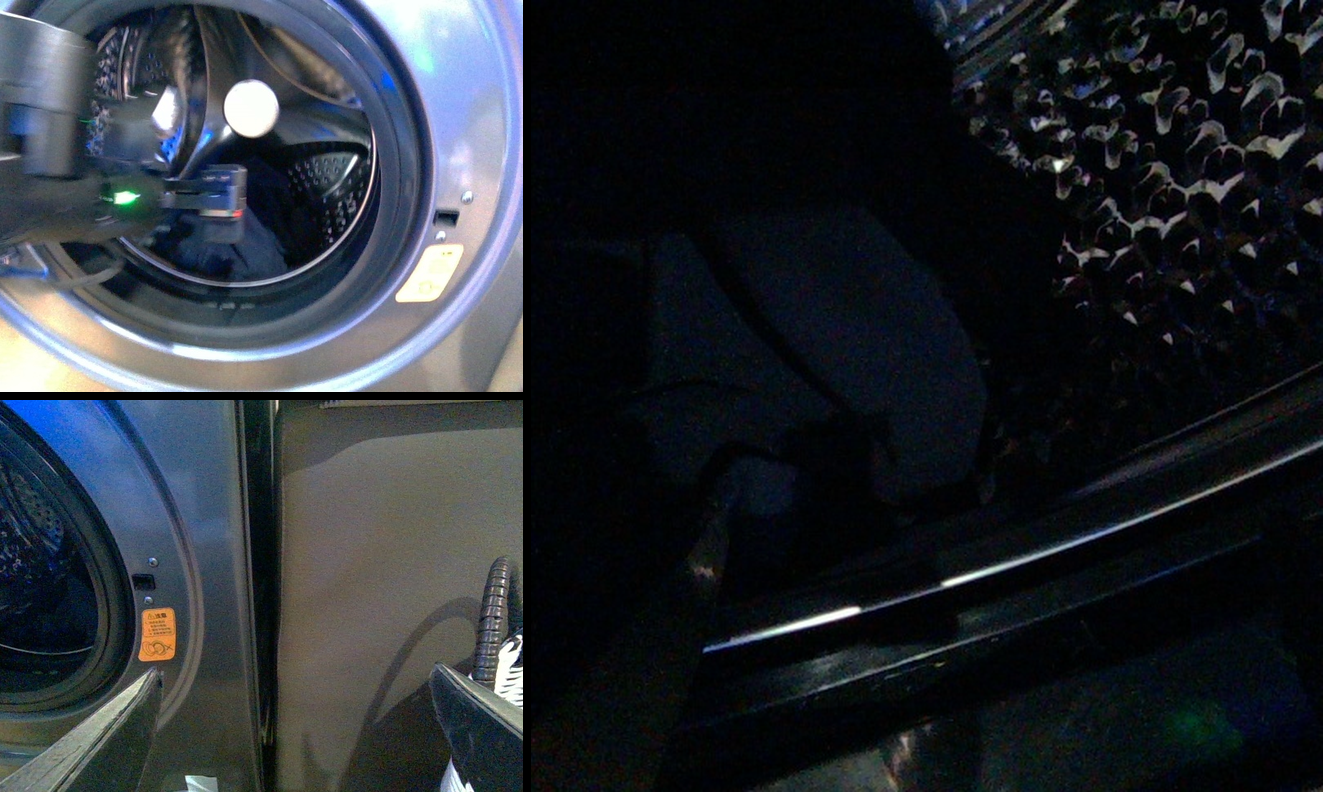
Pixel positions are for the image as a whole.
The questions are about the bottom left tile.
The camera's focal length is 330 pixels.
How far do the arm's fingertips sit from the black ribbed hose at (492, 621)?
About 133 mm
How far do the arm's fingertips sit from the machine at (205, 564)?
About 179 mm
